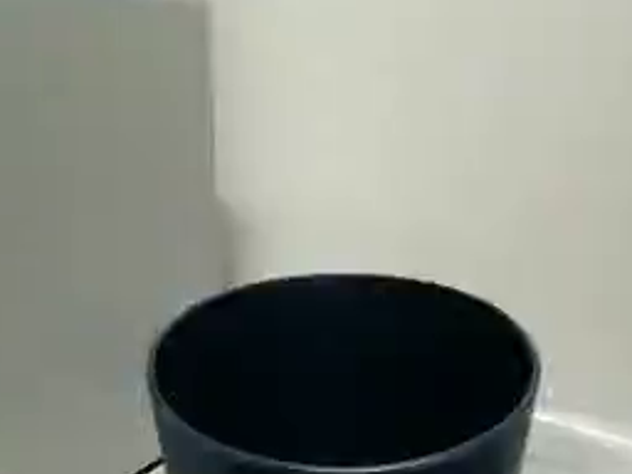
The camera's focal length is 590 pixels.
- nearer the camera, the spot at pixel column 561, row 25 or the spot at pixel column 324, row 411: The spot at pixel column 324, row 411.
- viewer distance to the spot at pixel column 593, row 322: 0.379 m.
- measured distance the spot at pixel column 97, row 364 to the spot at pixel column 77, row 317: 0.034 m.
- estimated depth of the spot at pixel column 603, row 448: 0.361 m.
- the spot at pixel column 578, row 317 to the spot at pixel column 603, row 448 straight line: 0.088 m.
- depth to the spot at pixel column 77, row 317: 0.340 m.
